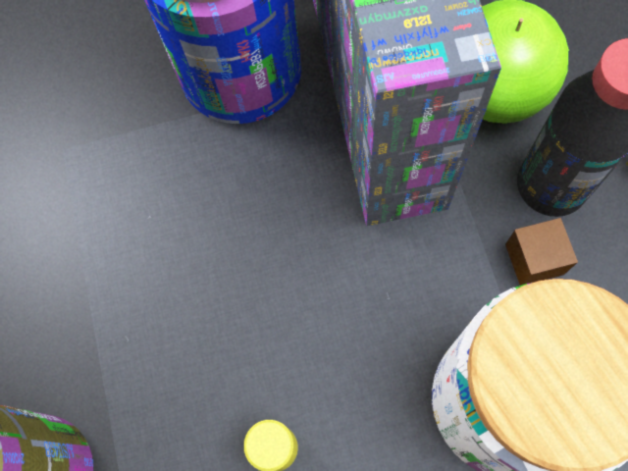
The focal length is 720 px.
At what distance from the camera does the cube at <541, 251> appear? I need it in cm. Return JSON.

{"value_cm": 41.9}

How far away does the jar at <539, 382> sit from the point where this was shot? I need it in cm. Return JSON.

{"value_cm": 30.0}

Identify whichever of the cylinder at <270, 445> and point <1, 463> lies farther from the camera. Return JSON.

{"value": "cylinder at <270, 445>"}

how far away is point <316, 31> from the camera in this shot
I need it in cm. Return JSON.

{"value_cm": 50.6}

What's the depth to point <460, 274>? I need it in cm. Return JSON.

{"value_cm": 44.5}

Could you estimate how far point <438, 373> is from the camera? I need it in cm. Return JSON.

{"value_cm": 40.3}

